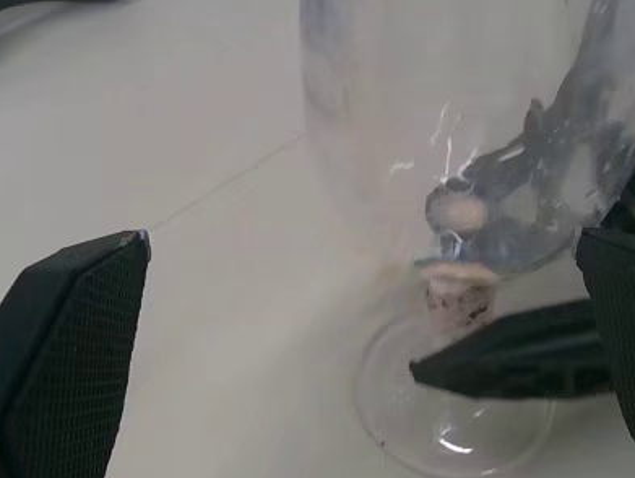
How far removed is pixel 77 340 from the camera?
0.241 ft

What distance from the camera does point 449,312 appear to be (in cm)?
20.2

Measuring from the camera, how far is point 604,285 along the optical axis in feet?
0.314

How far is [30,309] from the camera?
7.1 centimetres

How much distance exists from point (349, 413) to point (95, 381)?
0.148 m

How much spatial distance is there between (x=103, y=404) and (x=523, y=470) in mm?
148

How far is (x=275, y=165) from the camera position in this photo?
0.318 m

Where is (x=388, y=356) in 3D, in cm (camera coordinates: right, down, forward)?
(2.5, 4.0, 23.0)

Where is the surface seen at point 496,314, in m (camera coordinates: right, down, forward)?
(0.063, 0.026, 0.233)

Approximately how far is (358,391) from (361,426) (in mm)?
13

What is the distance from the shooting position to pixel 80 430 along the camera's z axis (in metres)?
0.074

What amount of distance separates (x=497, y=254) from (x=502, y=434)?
8.0 cm

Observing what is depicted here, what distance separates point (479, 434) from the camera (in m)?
0.203

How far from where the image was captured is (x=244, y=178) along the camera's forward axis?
31.3cm

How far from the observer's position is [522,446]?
19.8 cm

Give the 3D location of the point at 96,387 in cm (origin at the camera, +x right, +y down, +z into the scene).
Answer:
(-2.7, 1.8, 7.9)

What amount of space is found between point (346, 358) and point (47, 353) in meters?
0.173
